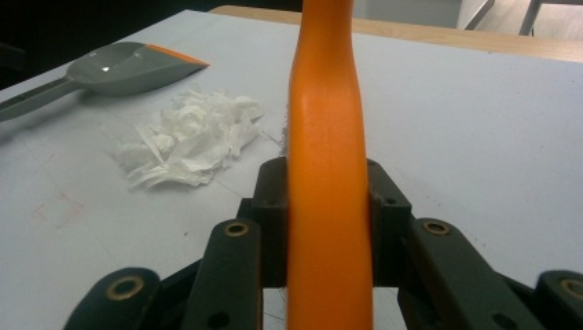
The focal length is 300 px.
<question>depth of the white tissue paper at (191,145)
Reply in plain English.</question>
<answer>Seen from the camera, the white tissue paper at (191,145) lies at a depth of 26 cm.</answer>
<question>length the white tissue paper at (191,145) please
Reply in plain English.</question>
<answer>The overall length of the white tissue paper at (191,145) works out to 13 cm.</answer>
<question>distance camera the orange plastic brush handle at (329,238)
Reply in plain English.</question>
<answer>The range from the camera to the orange plastic brush handle at (329,238) is 8 cm.</answer>
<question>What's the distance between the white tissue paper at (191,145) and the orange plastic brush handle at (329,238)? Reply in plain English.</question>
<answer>The 3D distance between the white tissue paper at (191,145) and the orange plastic brush handle at (329,238) comes to 21 cm.</answer>
